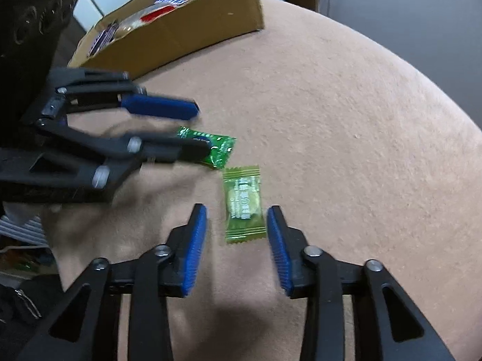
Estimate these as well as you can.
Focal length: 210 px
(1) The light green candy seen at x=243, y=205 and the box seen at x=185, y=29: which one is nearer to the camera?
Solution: The light green candy is in front.
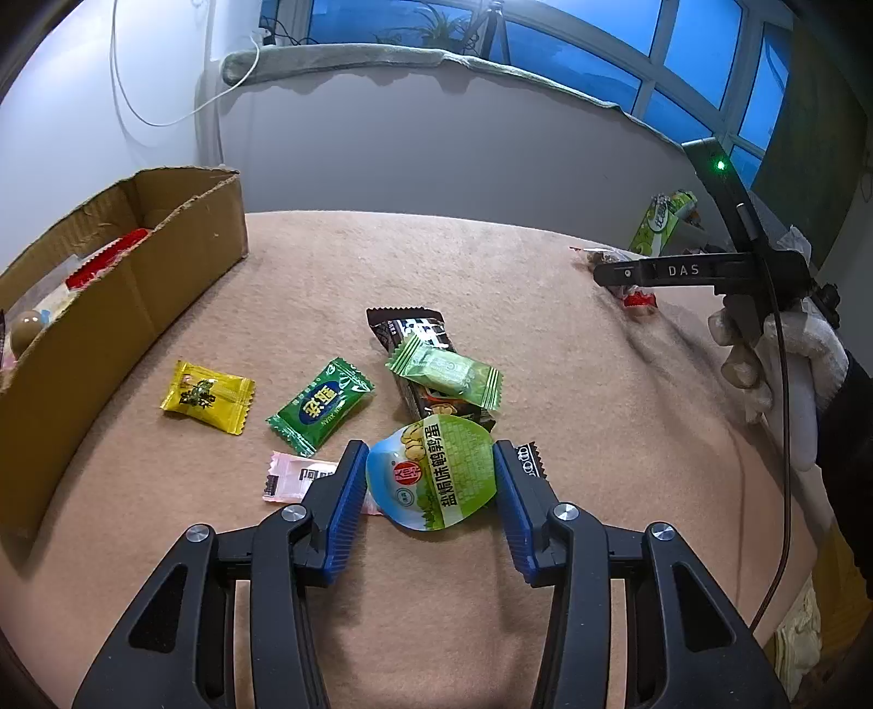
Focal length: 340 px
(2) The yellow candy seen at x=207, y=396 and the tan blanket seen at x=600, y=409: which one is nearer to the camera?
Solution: The yellow candy is in front.
